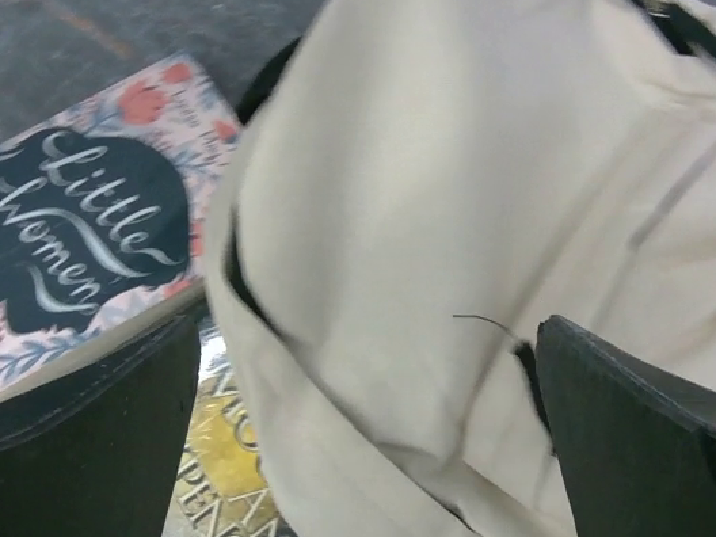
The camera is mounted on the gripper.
For the fingers to line up with the book at (23, 262), the hand should shift 168 millimetres left.
The estimated depth of the book at (23, 262) from the camera is 282 millimetres.
